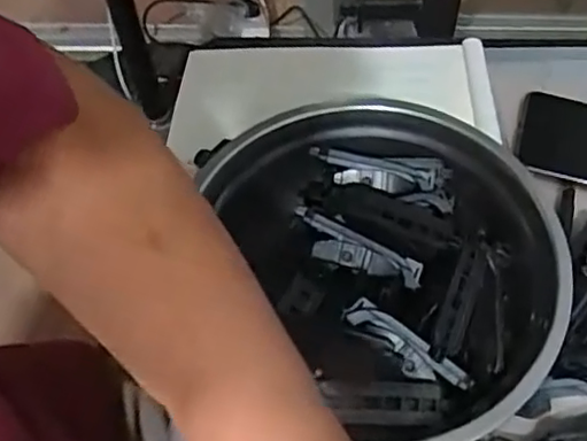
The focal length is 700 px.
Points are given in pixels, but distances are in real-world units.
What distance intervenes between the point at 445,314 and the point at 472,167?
103 millimetres

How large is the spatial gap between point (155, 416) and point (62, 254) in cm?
24.5

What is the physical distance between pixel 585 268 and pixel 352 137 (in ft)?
0.524

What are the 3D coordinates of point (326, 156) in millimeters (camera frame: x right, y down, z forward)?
(19, -37, 404)

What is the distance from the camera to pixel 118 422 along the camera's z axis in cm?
45.4

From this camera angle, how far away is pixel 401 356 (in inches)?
13.84

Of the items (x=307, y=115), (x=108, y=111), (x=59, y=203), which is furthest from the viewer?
(x=307, y=115)

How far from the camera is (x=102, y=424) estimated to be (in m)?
0.434

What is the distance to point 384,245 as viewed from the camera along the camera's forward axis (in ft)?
1.212

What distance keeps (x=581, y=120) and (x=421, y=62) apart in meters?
0.128

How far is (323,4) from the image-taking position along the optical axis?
1476mm

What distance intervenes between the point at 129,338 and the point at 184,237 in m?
0.038

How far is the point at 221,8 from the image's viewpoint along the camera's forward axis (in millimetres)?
1298

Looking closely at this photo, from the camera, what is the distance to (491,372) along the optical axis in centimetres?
35.3

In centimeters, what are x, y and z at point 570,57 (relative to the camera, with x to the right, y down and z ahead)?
(22.0, -12.9, 52.5)

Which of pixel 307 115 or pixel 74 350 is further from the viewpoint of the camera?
pixel 74 350

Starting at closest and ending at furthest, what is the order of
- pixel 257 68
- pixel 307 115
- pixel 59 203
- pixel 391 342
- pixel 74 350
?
1. pixel 59 203
2. pixel 391 342
3. pixel 307 115
4. pixel 74 350
5. pixel 257 68

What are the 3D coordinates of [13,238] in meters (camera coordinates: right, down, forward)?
(-0.107, 0.005, 0.299)

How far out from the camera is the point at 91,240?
0.876 ft

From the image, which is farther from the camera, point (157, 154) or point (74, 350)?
point (74, 350)

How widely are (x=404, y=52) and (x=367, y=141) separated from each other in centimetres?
12.0

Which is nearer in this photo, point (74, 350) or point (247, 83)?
point (74, 350)

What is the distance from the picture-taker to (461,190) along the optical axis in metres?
0.417
